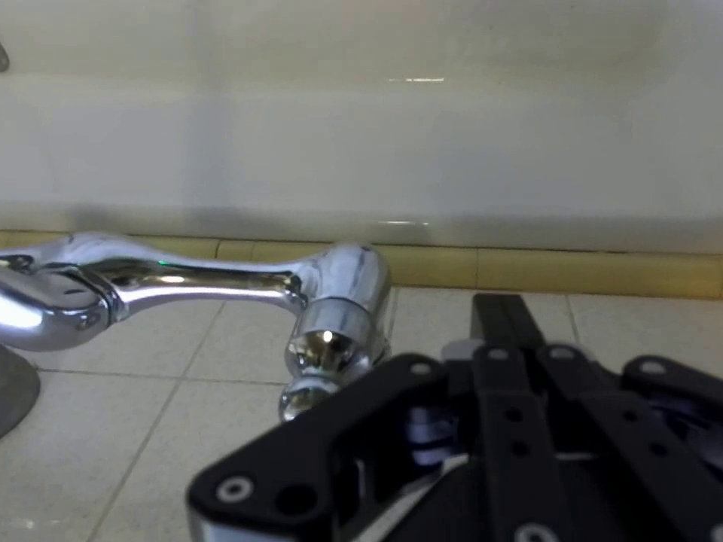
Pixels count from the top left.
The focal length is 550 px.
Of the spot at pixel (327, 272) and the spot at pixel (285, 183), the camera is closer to the spot at pixel (327, 272).
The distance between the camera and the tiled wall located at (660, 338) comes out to 12.5 inches.
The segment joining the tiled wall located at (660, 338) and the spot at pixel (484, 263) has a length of 4.5 inches.
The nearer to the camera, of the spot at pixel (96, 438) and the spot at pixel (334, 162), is the spot at pixel (96, 438).
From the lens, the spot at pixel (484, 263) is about 14.2 inches away.
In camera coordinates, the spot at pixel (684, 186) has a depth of 13.9 inches.
